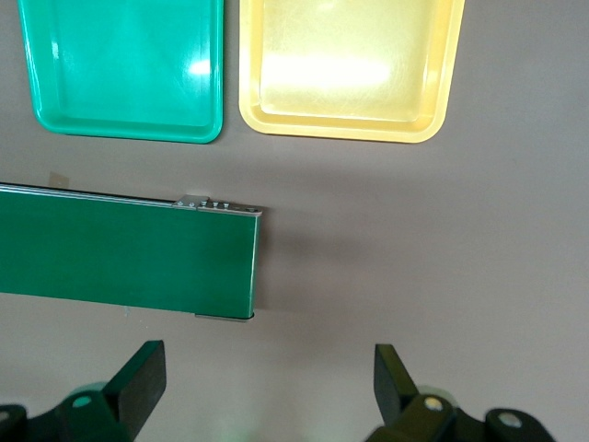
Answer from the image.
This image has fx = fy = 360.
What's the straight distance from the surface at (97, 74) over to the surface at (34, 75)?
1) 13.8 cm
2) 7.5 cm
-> 2
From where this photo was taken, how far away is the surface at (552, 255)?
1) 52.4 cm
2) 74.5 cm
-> 1
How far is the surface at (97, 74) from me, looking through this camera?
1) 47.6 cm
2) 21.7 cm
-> 1
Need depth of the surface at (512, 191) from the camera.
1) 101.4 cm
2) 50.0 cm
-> 2
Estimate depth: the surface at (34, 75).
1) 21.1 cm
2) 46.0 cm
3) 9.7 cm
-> 2
